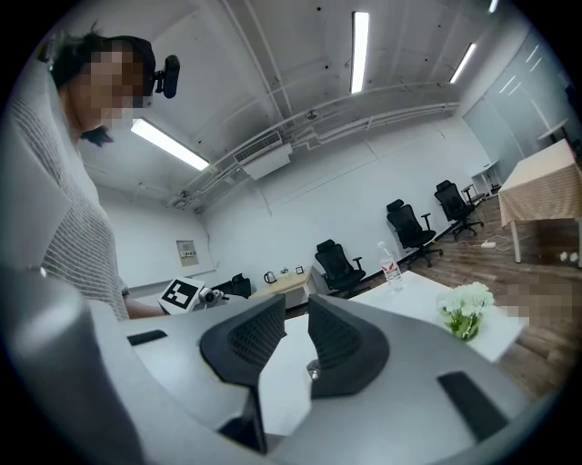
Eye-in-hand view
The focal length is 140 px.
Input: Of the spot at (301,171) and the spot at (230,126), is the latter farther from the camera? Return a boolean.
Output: False
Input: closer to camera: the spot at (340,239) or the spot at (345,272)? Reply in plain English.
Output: The nearer one is the spot at (345,272).
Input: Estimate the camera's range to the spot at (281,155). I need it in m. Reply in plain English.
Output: Roughly 2.44m.
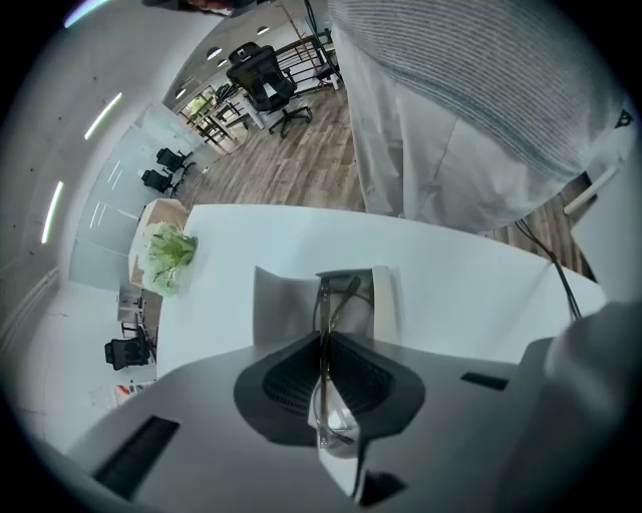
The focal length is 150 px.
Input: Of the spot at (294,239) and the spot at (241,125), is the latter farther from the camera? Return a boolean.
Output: True
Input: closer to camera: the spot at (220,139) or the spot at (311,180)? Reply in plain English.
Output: The nearer one is the spot at (311,180).
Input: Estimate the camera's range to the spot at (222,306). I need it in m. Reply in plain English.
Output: Roughly 0.19m.
